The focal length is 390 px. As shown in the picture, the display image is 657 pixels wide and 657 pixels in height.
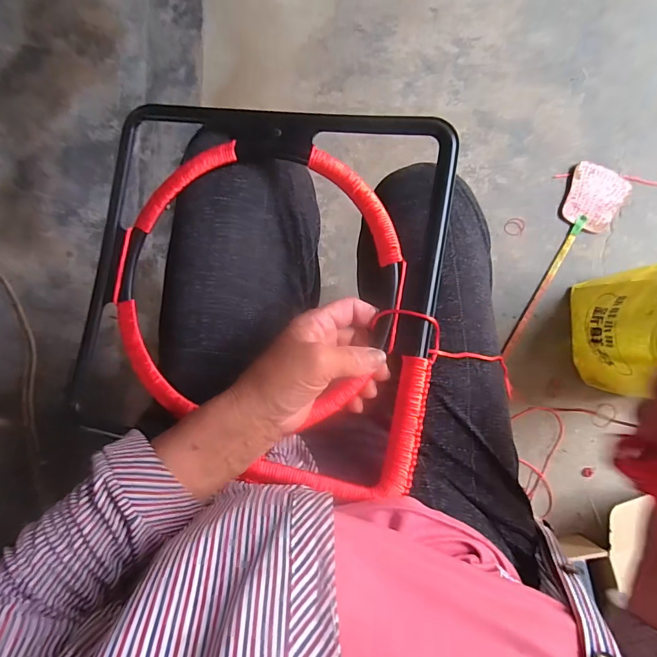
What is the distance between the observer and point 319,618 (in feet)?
0.654

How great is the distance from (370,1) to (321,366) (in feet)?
3.150

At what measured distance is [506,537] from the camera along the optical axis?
1.087ft

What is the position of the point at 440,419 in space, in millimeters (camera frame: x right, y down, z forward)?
(104, 84, 356)

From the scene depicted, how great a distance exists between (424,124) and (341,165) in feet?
0.257

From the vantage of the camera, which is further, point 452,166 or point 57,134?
point 57,134

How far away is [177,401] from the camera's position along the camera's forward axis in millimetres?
348

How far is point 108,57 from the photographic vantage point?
91.7 centimetres

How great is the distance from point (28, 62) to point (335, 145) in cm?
78.2

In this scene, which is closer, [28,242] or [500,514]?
[500,514]

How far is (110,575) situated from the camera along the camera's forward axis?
0.266 meters

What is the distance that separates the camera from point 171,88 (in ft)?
2.827

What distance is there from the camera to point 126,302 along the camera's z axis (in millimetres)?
370

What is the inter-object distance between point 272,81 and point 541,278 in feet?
2.299

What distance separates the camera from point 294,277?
0.412 meters

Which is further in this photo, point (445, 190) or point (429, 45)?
point (429, 45)

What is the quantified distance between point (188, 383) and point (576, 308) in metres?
0.708

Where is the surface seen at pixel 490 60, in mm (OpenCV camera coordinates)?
(351, -580, 833)

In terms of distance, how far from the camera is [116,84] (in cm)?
91.2

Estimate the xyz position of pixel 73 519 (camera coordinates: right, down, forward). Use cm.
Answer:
(-17.5, 13.1, 26.4)

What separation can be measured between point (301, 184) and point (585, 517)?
760 mm

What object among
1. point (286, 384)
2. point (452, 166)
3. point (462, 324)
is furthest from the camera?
point (462, 324)

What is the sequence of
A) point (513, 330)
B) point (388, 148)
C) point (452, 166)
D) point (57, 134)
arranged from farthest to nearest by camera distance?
point (57, 134), point (388, 148), point (513, 330), point (452, 166)
